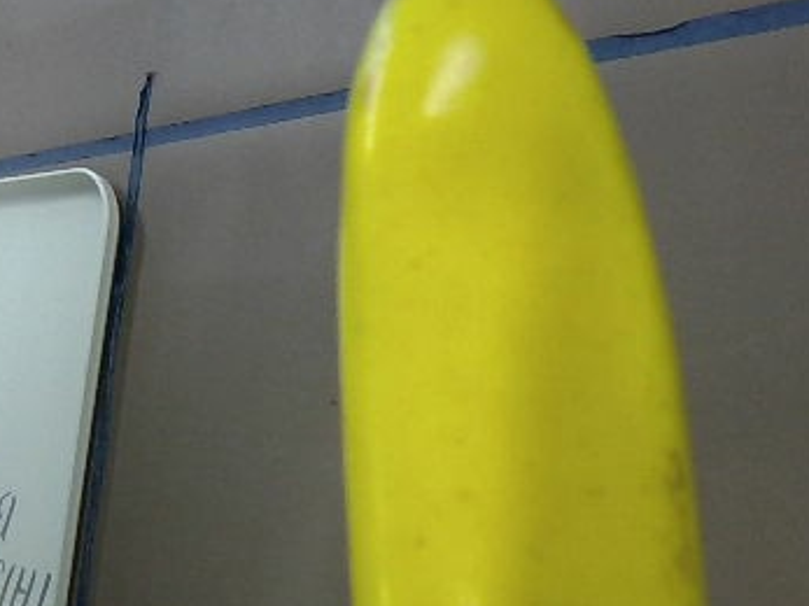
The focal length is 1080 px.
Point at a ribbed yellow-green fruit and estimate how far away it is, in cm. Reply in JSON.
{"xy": [521, 476], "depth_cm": 11.4}
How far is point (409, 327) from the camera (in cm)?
11.9
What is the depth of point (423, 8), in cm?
13.0
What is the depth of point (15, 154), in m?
0.655
